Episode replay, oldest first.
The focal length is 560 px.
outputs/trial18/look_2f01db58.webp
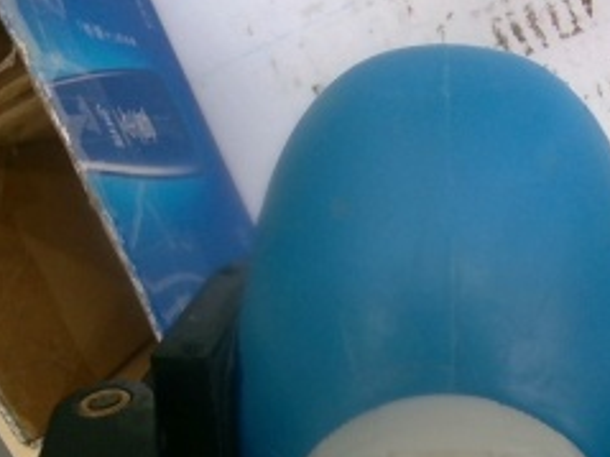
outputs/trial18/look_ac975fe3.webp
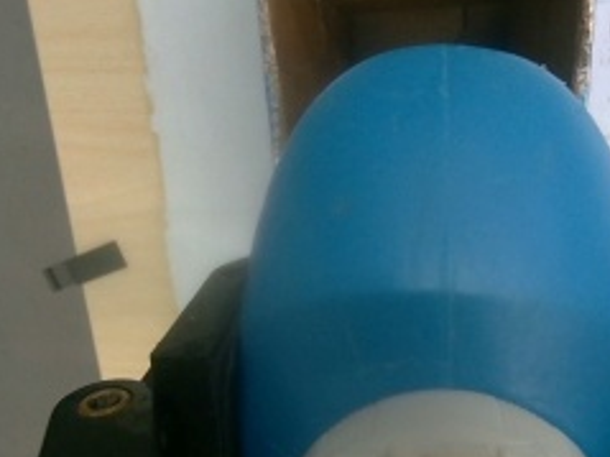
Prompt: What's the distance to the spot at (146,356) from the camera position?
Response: 17.1 inches.

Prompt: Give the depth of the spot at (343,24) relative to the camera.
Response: 11.7 inches.

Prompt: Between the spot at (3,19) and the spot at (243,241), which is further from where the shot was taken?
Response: The spot at (3,19).

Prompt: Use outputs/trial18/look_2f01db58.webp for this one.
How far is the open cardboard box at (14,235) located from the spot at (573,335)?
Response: 12.8 inches.

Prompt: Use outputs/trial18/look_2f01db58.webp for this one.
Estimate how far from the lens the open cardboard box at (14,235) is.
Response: 12.9 inches.

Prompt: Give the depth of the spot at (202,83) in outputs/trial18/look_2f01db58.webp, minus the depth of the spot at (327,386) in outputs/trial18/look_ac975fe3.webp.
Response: 12.8 inches.

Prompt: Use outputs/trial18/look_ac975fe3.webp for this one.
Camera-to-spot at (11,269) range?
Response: 46.5 inches.

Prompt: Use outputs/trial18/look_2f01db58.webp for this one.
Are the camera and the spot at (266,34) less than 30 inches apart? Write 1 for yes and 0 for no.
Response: 1

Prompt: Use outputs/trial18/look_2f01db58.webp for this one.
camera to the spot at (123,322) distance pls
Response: 15.0 inches.

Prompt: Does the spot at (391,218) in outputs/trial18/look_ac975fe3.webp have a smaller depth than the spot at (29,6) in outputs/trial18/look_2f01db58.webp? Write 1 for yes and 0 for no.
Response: 1

